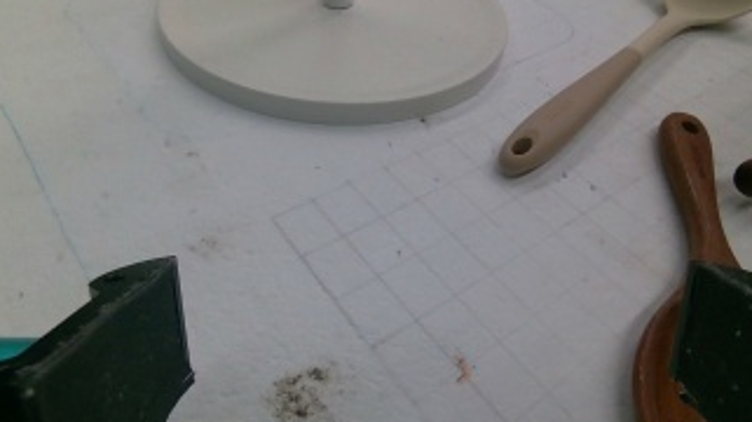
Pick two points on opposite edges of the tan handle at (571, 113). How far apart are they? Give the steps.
Real span: about 2.0 cm
Opposite edges: (555, 97), (583, 125)
Apparent span = sqrt((583 - 555)^2 + (125 - 97)^2) = 40 px
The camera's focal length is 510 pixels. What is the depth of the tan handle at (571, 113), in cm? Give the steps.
Depth = focal length * real span / apparent span = 510 * 2.0 / 40 = 25.5 cm
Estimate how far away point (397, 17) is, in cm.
30.7
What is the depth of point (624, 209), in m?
0.233
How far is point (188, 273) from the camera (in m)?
0.192
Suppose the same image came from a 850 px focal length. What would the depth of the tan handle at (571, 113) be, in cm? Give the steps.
Depth = focal length * real span / apparent span = 850 * 2.0 / 40 = 42.5 cm
